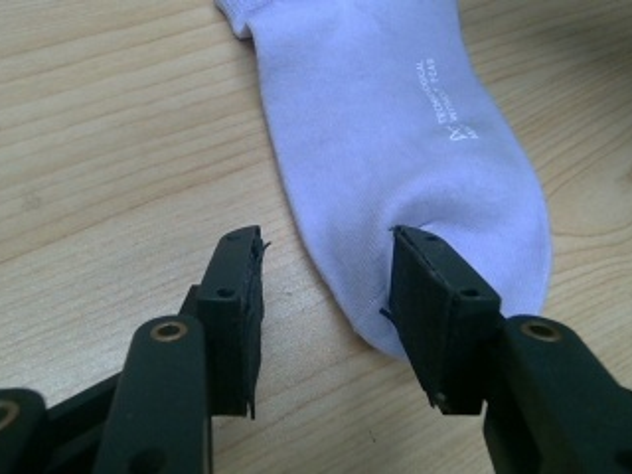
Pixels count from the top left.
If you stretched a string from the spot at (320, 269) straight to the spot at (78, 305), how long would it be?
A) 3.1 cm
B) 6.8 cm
B) 6.8 cm

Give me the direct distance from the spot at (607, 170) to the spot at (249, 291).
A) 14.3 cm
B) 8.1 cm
A) 14.3 cm

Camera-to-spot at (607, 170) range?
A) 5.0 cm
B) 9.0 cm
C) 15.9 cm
C) 15.9 cm

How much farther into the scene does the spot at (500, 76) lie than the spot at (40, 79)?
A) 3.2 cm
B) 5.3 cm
A) 3.2 cm

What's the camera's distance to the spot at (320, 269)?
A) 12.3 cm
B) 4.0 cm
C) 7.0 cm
A) 12.3 cm

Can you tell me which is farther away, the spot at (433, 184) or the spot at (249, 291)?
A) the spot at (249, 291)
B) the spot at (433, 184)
B) the spot at (433, 184)

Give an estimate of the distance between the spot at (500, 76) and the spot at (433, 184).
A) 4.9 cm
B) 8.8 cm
B) 8.8 cm

